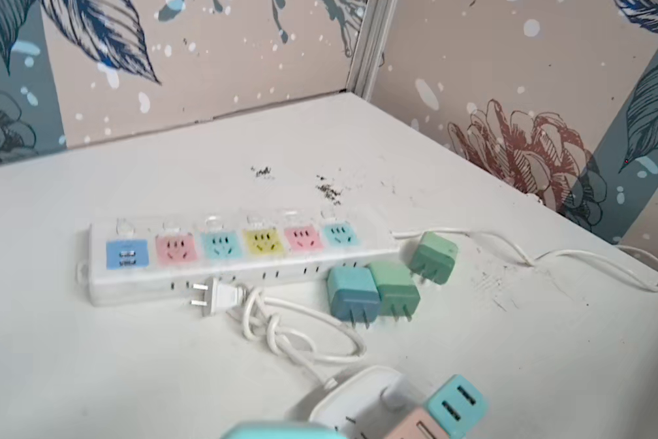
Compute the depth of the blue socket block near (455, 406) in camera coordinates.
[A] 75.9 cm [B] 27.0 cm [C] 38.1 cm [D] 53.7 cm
B
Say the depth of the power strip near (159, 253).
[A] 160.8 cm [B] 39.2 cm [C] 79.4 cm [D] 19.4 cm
B
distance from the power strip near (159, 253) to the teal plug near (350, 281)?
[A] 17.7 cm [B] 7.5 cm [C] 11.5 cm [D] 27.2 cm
A
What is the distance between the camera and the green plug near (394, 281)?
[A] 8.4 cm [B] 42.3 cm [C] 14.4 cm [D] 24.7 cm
B
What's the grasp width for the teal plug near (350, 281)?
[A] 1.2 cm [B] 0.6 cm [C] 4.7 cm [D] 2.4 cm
C
